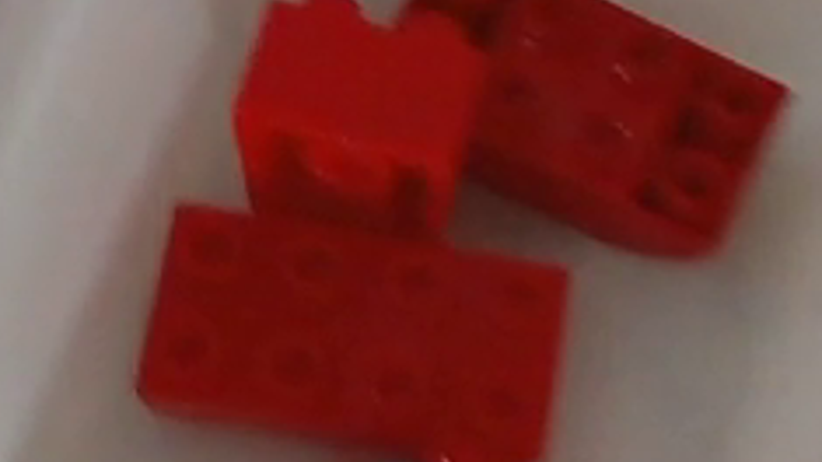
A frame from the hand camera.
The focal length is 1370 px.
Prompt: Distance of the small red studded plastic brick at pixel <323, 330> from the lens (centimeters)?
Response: Around 20.8 cm.

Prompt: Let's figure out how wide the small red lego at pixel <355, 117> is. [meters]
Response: Maybe 0.032 m.

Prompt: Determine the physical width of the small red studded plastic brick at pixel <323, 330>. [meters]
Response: About 0.032 m, judging by the image.

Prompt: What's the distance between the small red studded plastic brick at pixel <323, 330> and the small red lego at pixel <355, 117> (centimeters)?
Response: Approximately 3.5 cm.

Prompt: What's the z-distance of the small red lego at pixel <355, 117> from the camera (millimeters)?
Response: Its depth is about 190 mm.

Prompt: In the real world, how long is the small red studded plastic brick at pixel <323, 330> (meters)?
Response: Maybe 0.061 m.

